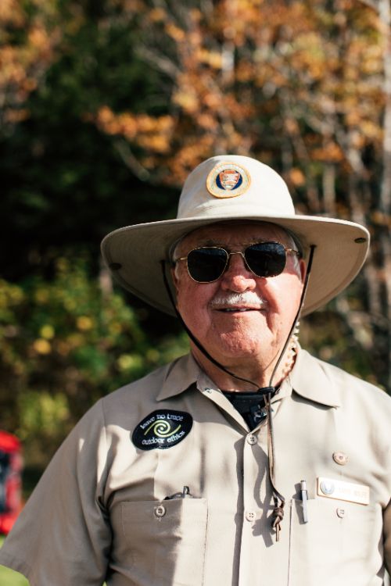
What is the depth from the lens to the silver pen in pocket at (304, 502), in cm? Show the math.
Opposite edges: (303, 480), (305, 523)
Real size across the line of sight ~ 5.1 cm
Apparent size = sqrt((305 - 303)**2 + (523 - 480)**2) = 43 px
Focal length ~ 1570 px
Depth = focal length * real size / apparent size = 1570 * 5.1 / 43 = 186.2 cm
